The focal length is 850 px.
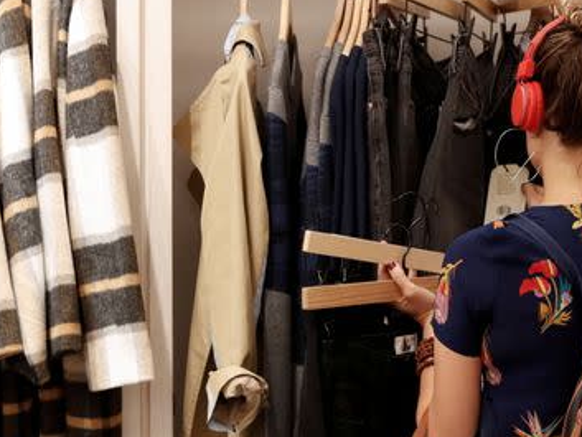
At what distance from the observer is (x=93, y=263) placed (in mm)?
1265

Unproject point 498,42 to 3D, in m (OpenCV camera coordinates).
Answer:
(0.37, -0.32, 1.64)

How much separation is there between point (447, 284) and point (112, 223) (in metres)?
0.49

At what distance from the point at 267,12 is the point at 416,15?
371 millimetres

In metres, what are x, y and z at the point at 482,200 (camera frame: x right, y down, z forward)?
(0.32, -0.03, 1.50)

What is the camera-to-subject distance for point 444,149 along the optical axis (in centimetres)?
148

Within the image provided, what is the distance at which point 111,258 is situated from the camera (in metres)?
1.26

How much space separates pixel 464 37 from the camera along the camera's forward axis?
5.19 feet

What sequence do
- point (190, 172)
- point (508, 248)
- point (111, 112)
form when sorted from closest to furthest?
point (508, 248), point (111, 112), point (190, 172)

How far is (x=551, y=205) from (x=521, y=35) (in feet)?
2.06

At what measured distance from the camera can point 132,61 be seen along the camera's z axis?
1.39m

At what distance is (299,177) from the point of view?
1582 millimetres

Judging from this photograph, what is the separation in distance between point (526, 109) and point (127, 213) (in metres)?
0.58

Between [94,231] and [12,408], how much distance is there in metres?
0.32

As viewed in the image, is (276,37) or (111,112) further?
(276,37)

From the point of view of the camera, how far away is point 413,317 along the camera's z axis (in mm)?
1409

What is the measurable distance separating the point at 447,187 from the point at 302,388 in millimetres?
415

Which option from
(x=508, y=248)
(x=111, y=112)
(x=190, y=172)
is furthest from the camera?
(x=190, y=172)

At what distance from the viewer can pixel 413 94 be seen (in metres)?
1.58

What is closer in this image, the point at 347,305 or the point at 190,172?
the point at 347,305

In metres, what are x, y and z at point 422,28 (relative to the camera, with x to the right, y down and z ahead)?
(0.25, -0.37, 1.76)

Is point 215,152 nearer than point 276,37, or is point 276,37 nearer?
point 215,152

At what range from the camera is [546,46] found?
3.76ft
